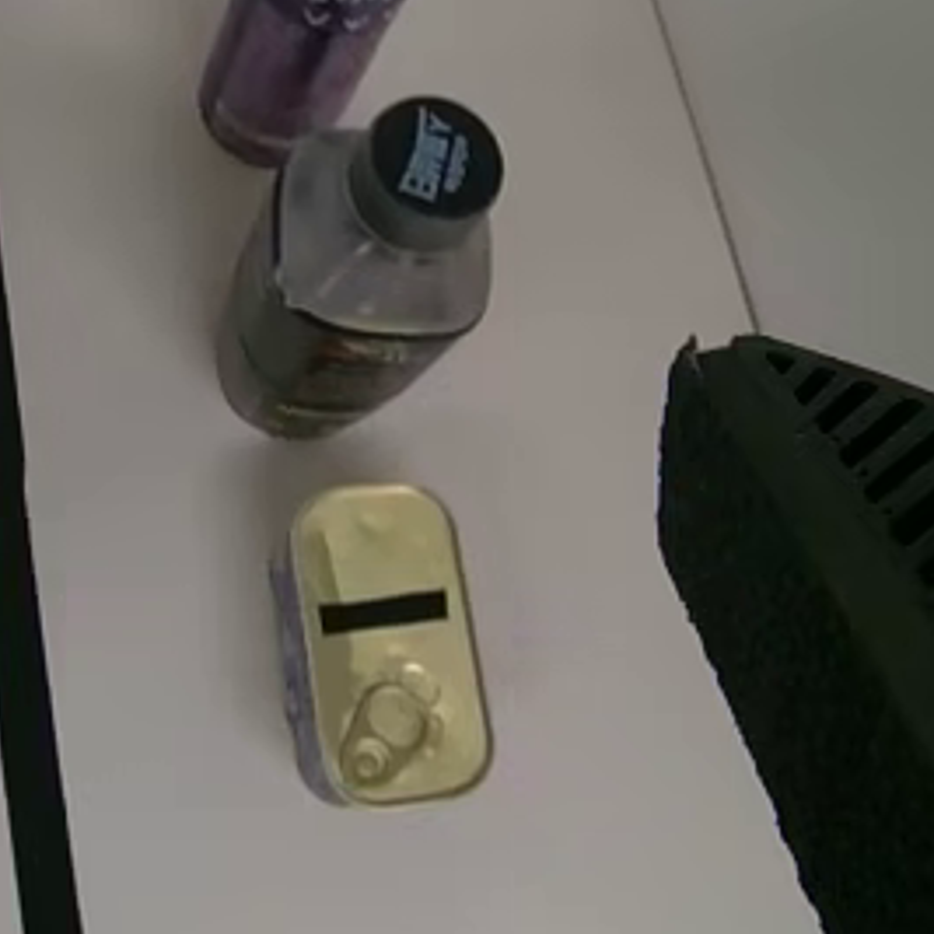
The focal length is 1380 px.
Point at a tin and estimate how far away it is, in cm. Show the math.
Position in the image: (386, 648)
Opposite edges: (352, 488), (403, 802)
Apparent size = sqrt((403 - 352)^2 + (802 - 488)^2) = 318 px
True size: about 9.8 cm
Distance from the camera = focal length * true size / apparent size = 1380 * 9.8 / 318 = 42.5 cm
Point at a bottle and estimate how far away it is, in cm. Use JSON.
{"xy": [355, 274], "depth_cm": 39.1}
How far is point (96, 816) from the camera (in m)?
0.440
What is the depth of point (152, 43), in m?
0.557
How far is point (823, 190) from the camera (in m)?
0.526
